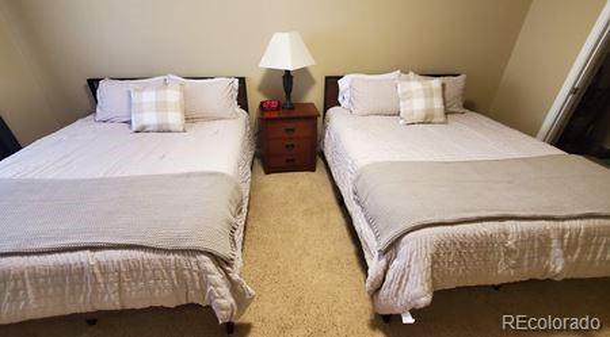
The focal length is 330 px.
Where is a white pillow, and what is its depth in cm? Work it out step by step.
Location: (119, 98)
Edges: (95, 114), (164, 76)
Apparent size = √((164 - 95)² + (114 - 76)²) = 79 px
Physical size ≈ 71.1 cm
Depth = focal length × physical size / apparent size = 330 × 71.1 / 79 = 297.0 cm
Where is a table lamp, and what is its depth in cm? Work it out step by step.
Location: (286, 58)
Edges: (286, 33), (288, 108)
Apparent size = √((288 - 286)² + (108 - 33)²) = 75 px
Physical size ≈ 67.9 cm
Depth = focal length × physical size / apparent size = 330 × 67.9 / 75 = 298.8 cm
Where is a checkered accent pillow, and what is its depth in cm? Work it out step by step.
Location: (157, 108)
Edges: (132, 114), (183, 104)
Apparent size = √((183 - 132)² + (114 - 104)²) = 52 px
Physical size ≈ 44.4 cm
Depth = focal length × physical size / apparent size = 330 × 44.4 / 52 = 281.8 cm
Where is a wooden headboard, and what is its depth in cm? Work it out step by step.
Location: (239, 94)
Edges: (87, 83), (247, 92)
Apparent size = √((247 - 87)² + (92 - 83)²) = 160 px
Physical size ≈ 166.8 cm
Depth = focal length × physical size / apparent size = 330 × 166.8 / 160 = 344.0 cm
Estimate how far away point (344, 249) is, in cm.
257.3
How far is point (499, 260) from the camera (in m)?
1.86
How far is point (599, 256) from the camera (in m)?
1.91
